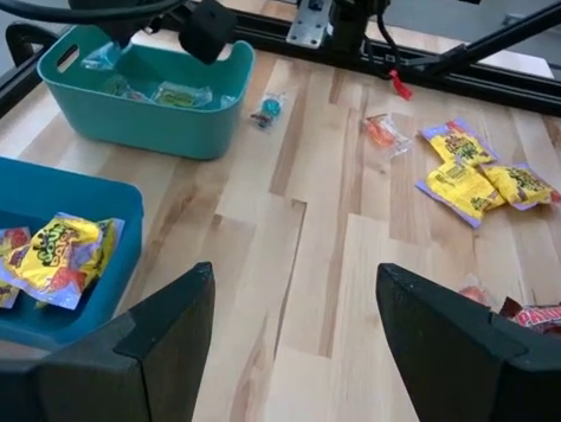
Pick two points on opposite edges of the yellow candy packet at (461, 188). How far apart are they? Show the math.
Actual size ≈ 7.3 cm
Endpoints: (434, 170), (490, 209)
Size in the image = √((490 − 434)² + (209 − 170)²) = 68 px
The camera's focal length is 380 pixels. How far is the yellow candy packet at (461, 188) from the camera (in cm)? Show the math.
Distance from the camera = focal length × actual size / size in the image = 380 × 7.3 / 68 = 40.8 cm
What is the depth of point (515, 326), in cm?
6.9
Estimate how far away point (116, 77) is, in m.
0.479
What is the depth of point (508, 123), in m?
0.532
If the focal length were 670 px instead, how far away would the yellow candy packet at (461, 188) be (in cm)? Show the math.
Distance from the camera = focal length × actual size / size in the image = 670 × 7.3 / 68 = 71.9 cm
